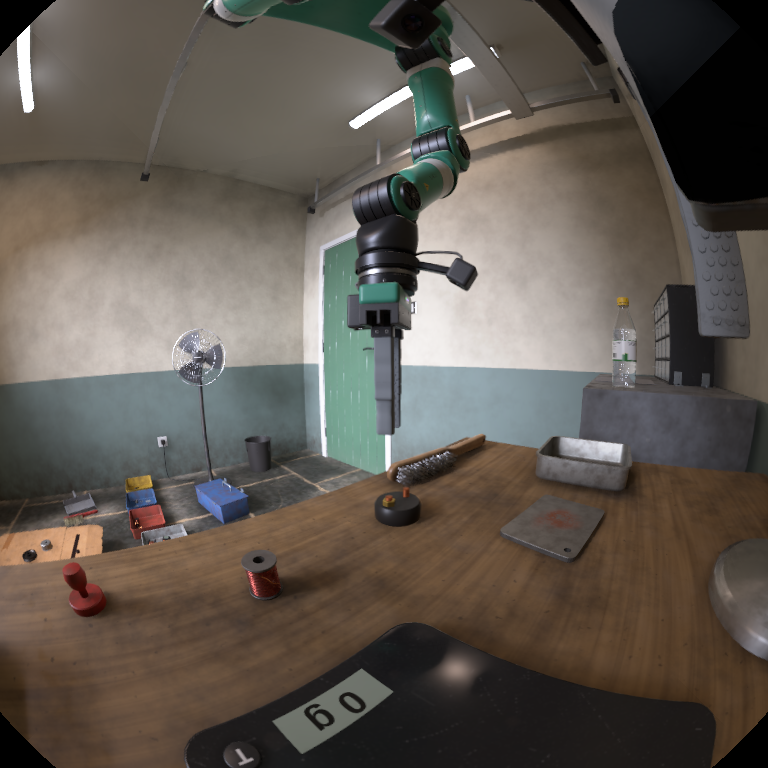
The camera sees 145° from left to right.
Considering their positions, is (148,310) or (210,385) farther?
(210,385)

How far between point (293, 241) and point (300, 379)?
1.438m

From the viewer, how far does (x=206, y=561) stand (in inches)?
8.66

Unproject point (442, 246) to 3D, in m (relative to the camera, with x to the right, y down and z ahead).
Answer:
(0.380, -0.892, 1.814)

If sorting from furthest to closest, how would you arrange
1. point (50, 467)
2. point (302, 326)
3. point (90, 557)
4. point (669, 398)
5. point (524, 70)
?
point (302, 326) > point (50, 467) > point (524, 70) > point (669, 398) > point (90, 557)

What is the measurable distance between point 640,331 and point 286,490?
241.3 cm

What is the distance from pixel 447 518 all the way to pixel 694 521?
1.066ft

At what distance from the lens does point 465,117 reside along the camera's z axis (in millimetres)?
1522

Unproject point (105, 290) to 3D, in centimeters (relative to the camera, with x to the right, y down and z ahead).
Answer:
(-215.7, -72.4, 157.6)

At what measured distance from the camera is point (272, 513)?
33.1 centimetres

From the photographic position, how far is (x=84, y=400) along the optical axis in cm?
151.6

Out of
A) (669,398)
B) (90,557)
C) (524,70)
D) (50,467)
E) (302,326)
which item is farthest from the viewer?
(302,326)

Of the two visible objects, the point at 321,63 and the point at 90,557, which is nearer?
the point at 90,557

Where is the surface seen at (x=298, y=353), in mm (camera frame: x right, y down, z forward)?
(-862, -307, 2977)

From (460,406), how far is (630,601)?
5.623 ft

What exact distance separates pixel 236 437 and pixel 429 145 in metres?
2.722

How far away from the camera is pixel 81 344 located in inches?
58.05

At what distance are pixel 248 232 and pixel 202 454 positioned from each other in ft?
6.817

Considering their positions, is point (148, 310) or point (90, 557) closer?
point (90, 557)

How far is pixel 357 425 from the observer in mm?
2516

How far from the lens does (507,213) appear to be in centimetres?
148.0

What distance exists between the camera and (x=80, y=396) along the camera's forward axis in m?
1.489

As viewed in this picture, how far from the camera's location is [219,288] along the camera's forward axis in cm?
231.7
